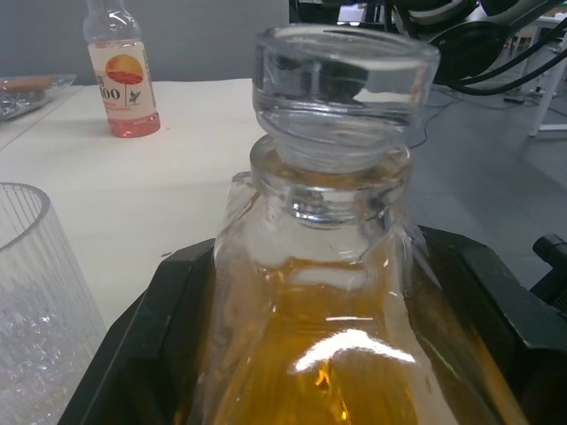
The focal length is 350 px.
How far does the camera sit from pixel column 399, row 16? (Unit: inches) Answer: 11.2
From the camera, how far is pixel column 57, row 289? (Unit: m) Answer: 0.135
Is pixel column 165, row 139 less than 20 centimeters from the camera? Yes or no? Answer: no
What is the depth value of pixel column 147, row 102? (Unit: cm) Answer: 43.1
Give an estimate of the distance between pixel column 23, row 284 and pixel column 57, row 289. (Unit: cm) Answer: 1.5
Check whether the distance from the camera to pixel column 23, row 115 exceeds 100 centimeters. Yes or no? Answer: no
